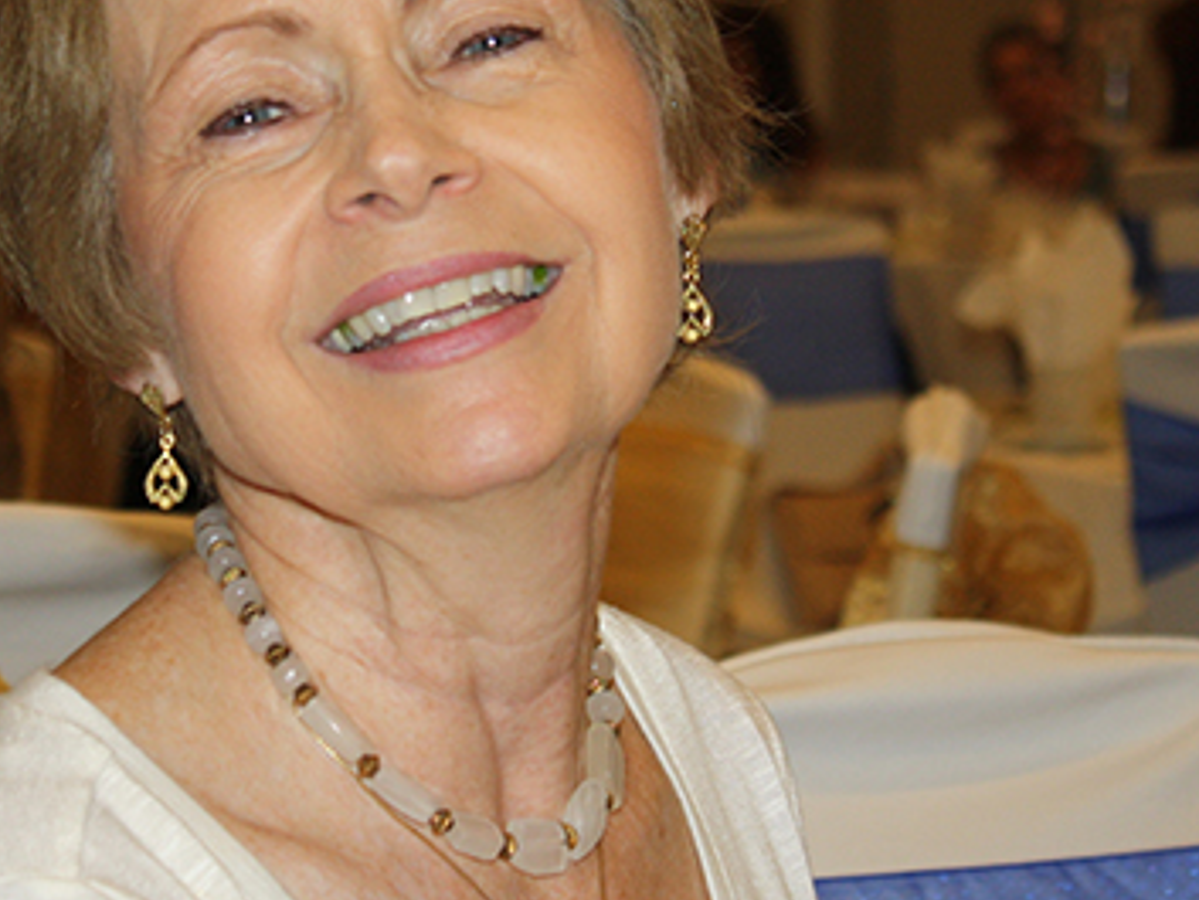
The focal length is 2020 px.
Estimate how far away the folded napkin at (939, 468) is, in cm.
212.3
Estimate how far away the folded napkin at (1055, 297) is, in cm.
342.6
